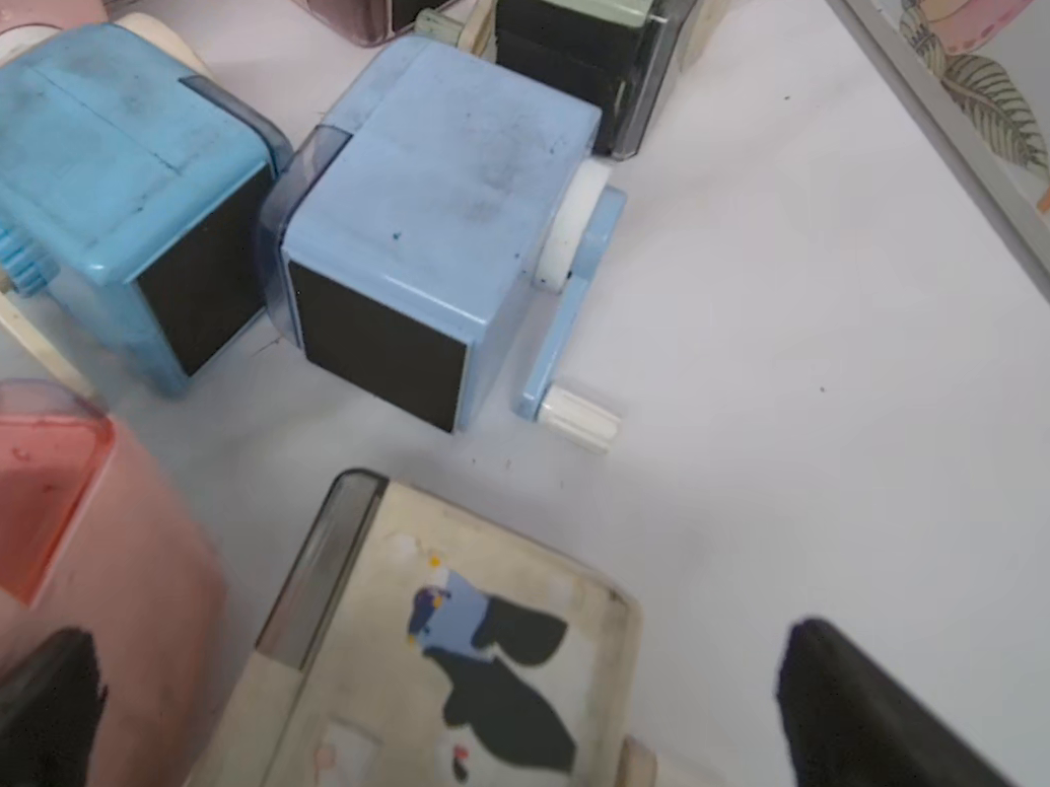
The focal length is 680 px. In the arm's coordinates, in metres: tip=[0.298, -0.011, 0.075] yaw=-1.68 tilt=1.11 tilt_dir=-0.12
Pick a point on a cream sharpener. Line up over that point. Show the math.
Cream sharpener: at (427, 711)
Where the gripper would land: (429, 701)
Gap right in the image ≈ -0.001 m
Gap up in the image ≈ -0.002 m
Image right, in the arm's axes = (cos(yaw), sin(yaw)) = (cos(-1.68), sin(-1.68)) = (-0.109, -0.994)
Image up, in the arm's axes = (-sin(yaw), cos(yaw)) = (0.994, -0.109)
Move = gap right × image right + gap up × image up = -0.001 × (-0.109, -0.994) + (-0.002) × (0.994, -0.109) = (-0.002, 0.001) m
New position = tip + move = (0.298, -0.011) + (-0.002, 0.001) = (0.296, -0.010) m
Distance to move = √((-0.002)² + 0.001²) = 0.002 m
Lined up to begin with (within 0.02 m)? 0.002 < 0.02, so yes
